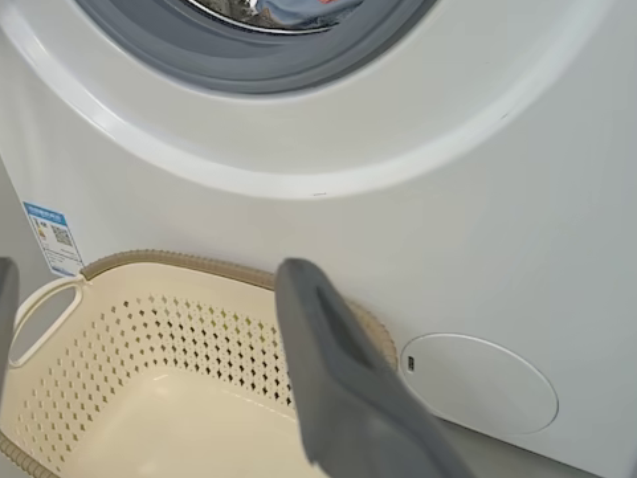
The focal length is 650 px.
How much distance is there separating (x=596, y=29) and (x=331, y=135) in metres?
0.17

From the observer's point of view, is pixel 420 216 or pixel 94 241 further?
pixel 94 241

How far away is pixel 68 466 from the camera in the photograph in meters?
0.55

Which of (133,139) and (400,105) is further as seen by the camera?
(133,139)

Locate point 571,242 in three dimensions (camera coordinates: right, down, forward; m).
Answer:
(0.136, 0.000, 0.417)

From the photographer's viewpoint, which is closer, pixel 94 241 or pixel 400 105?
pixel 400 105

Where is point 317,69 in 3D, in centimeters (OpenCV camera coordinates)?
(0.0, -10.8, 42.0)

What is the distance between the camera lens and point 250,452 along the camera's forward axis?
57.6 cm

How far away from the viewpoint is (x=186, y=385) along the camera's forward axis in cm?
62.1

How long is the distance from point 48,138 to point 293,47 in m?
0.27

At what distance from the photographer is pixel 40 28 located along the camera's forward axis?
489mm

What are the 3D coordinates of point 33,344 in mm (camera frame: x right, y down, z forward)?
(-234, 93, 513)

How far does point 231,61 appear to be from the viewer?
444mm

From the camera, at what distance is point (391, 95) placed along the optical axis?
41.6cm

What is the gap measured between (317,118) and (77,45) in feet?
0.68

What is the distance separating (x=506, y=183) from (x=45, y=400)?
385 millimetres

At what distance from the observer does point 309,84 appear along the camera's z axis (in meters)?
0.43

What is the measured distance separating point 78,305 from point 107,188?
10.9 centimetres

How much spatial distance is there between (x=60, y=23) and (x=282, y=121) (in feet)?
0.66

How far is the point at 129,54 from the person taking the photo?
0.48 meters

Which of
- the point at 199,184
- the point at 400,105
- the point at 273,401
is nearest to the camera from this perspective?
the point at 400,105

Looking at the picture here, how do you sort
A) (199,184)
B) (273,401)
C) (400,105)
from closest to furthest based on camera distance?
(400,105), (199,184), (273,401)

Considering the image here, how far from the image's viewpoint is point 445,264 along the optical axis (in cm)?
46.3
